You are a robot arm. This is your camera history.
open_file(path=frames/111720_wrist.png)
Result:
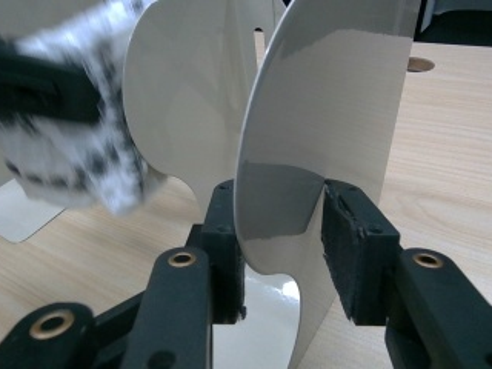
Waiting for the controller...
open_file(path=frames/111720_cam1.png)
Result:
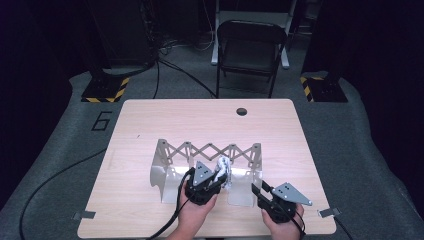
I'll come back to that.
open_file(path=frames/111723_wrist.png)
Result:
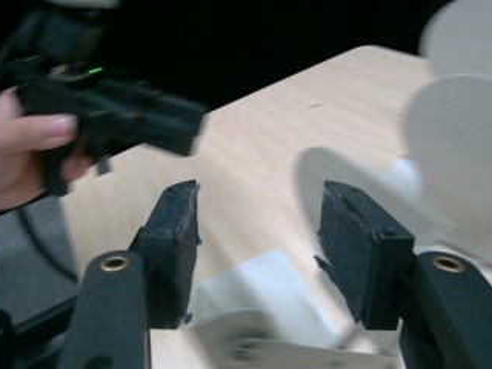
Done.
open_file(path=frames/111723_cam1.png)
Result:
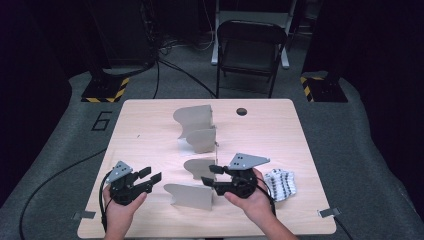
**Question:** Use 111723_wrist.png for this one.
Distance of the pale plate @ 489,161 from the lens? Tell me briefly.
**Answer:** I'd estimate 22.7 centimetres.

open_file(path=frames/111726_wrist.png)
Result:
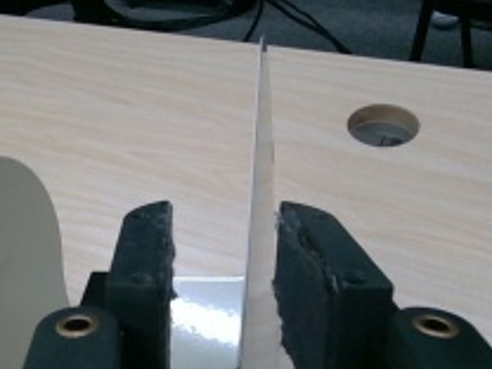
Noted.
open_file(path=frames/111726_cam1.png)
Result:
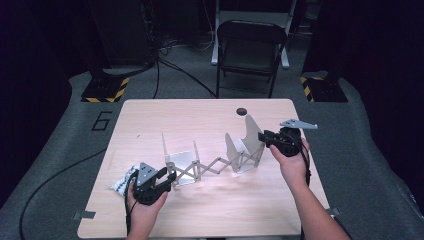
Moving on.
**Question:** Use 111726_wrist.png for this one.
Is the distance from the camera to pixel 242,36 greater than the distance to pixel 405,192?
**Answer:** yes

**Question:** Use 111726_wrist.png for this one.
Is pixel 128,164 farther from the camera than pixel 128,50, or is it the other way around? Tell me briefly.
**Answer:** pixel 128,50

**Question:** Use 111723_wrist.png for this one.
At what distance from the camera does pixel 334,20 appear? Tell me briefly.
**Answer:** The depth is 138.4 centimetres.

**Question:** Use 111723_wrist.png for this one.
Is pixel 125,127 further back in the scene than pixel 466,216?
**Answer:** no

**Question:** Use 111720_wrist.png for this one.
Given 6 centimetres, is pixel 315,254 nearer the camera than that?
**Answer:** no

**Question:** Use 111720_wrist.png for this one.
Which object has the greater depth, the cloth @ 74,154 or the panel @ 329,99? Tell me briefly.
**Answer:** Looks like the cloth.

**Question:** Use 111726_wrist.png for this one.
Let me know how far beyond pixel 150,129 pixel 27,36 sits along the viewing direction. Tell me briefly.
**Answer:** Around 14.5 centimetres, I think.

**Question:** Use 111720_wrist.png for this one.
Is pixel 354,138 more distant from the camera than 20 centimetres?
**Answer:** no

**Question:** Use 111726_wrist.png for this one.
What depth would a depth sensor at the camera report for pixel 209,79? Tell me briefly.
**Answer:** Maybe 46.4 centimetres.

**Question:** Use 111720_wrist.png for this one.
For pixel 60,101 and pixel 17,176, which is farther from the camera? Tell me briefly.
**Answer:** Pixel 17,176, I'd say.

